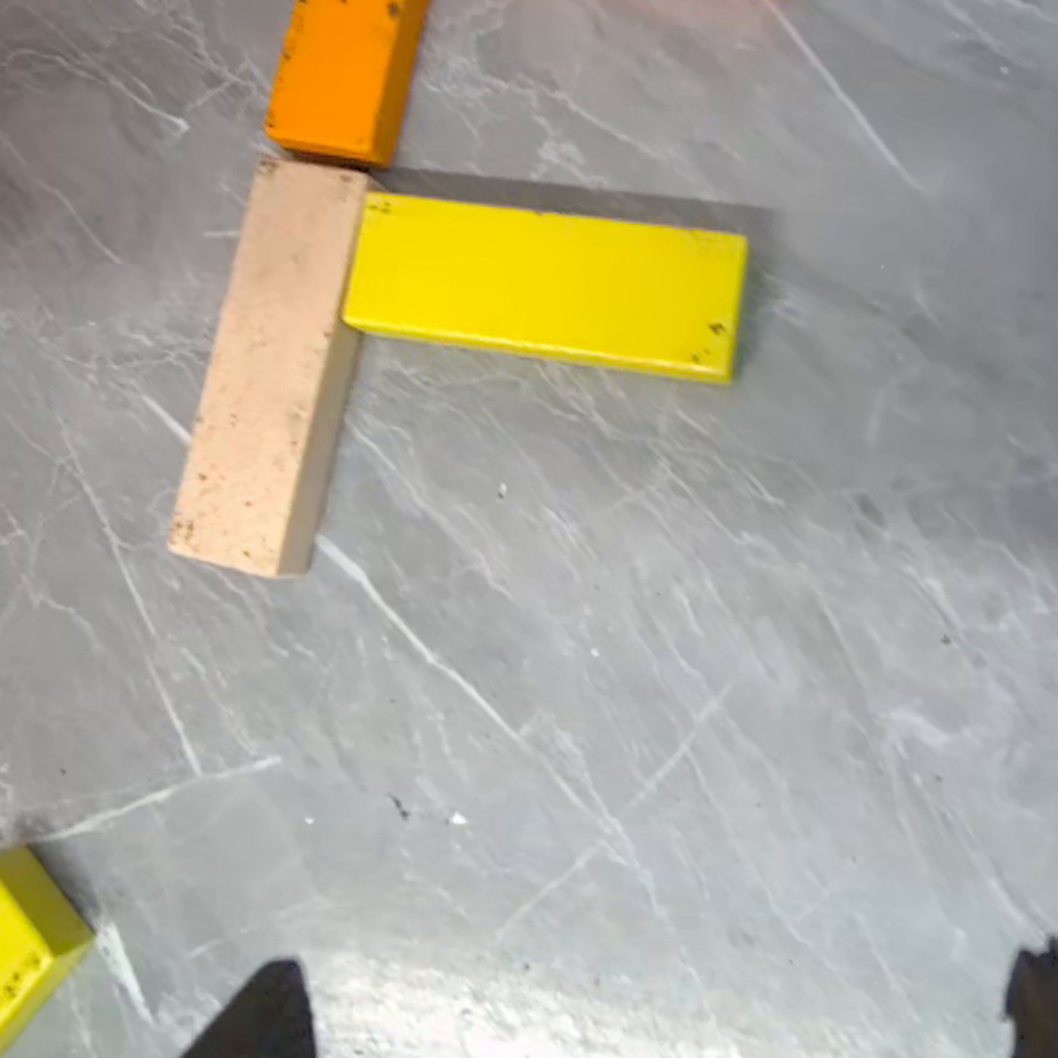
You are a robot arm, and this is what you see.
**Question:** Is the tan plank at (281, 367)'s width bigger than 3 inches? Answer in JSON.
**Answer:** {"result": false}

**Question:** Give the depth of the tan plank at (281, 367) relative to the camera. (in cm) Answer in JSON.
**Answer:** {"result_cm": 24.3}

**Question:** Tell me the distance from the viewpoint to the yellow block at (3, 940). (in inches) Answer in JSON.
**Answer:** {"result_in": 9.4}

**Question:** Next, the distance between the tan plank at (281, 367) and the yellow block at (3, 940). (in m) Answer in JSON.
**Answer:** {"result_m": 0.138}

